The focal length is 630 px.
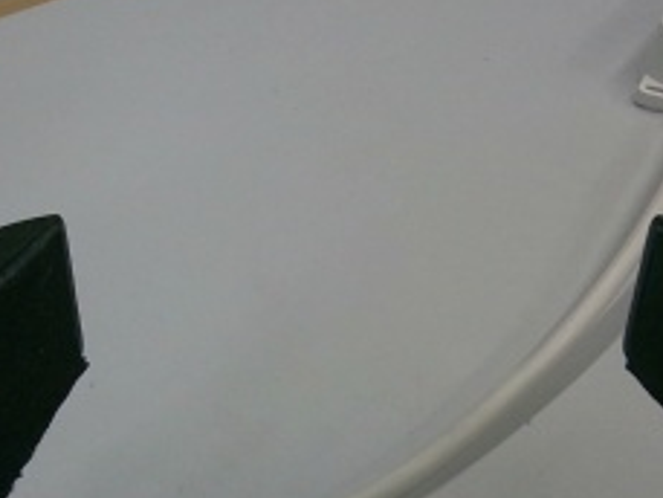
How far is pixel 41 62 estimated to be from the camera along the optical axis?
1.224ft

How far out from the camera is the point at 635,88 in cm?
30.9

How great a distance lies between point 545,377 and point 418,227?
3.08 inches

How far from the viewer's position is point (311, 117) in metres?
0.305

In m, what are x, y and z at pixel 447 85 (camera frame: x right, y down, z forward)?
(0.058, -0.082, 0.321)

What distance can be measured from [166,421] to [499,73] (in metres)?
0.240

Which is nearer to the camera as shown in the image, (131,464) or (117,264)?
(131,464)

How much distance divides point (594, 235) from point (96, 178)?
0.685 feet

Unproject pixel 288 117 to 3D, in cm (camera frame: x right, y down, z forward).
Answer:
(-2.1, -6.4, 30.7)

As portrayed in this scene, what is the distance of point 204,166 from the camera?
28.1cm

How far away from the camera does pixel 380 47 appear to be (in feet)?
1.170

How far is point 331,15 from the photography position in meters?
0.393

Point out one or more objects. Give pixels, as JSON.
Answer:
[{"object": "cable", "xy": [505, 403]}]

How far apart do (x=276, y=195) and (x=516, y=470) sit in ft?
0.475

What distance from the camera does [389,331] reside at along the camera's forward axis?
206 millimetres

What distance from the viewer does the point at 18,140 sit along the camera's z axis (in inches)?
12.09

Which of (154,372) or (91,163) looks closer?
(154,372)

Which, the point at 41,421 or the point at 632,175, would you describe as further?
the point at 632,175
